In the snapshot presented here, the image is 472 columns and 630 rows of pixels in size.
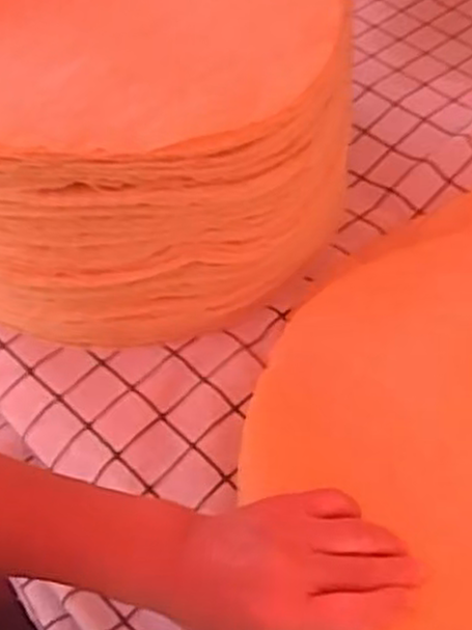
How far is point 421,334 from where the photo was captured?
551 millimetres

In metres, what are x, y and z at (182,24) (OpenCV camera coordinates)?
(-0.039, -0.210, 0.559)

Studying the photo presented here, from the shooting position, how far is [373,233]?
65.8 centimetres

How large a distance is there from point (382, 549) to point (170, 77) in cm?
32.8

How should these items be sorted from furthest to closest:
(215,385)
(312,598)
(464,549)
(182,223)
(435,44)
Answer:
(435,44) > (215,385) > (182,223) > (464,549) > (312,598)

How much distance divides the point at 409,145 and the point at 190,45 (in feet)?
0.81

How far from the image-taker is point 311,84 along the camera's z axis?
50.7cm

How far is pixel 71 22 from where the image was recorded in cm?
57.6

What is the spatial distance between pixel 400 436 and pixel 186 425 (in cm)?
14.9

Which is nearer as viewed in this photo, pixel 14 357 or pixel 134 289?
pixel 134 289

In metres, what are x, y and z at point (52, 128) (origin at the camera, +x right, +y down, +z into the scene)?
(-0.112, -0.115, 0.479)

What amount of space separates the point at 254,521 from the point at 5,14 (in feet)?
1.37

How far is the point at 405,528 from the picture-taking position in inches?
18.63

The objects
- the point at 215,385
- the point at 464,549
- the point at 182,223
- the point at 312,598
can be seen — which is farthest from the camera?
the point at 215,385

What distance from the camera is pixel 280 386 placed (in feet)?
1.83

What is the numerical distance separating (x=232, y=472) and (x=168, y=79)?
270 millimetres

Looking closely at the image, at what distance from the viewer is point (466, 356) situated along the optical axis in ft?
1.76

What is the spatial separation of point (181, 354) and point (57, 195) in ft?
0.53

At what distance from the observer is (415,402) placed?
524 mm

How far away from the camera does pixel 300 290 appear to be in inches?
24.42

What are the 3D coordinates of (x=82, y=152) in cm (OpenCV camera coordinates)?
(-9.0, -9.6, 46.0)

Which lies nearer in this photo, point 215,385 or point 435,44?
point 215,385

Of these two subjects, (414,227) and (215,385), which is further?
(414,227)
